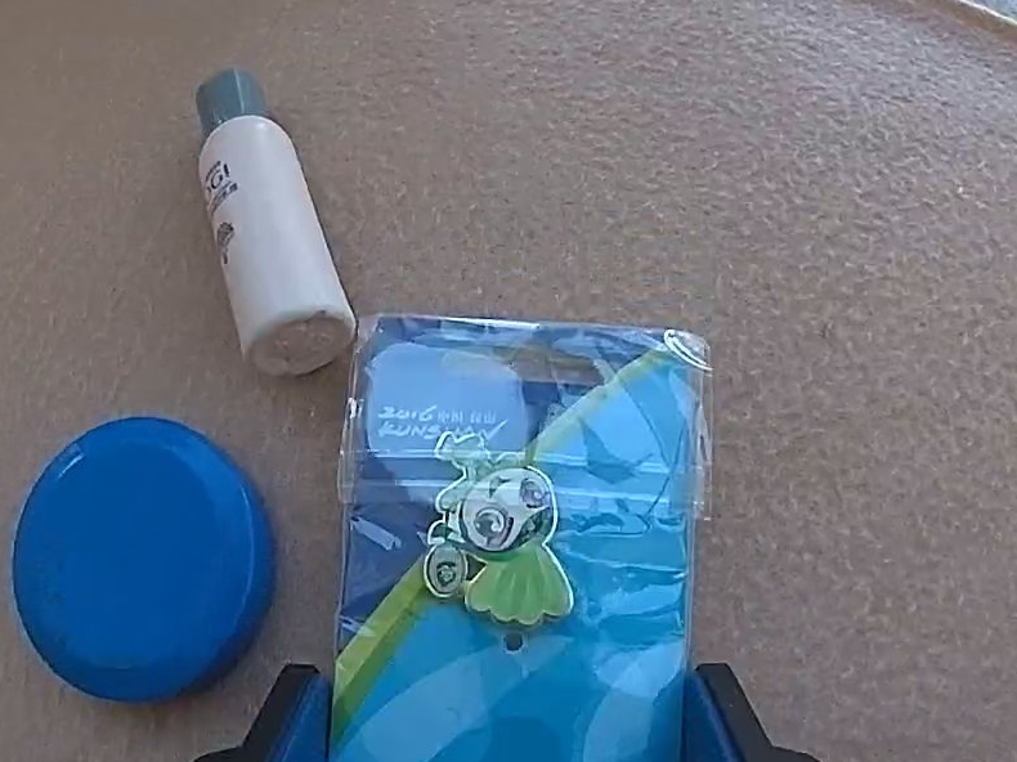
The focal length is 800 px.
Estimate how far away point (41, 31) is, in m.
0.18
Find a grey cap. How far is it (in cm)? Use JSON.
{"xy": [229, 92], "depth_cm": 14.7}
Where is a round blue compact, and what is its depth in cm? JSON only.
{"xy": [144, 557], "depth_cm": 12.3}
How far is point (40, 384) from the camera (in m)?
0.15
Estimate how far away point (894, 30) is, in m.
0.16
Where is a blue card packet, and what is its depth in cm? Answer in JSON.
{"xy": [523, 470], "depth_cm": 12.4}
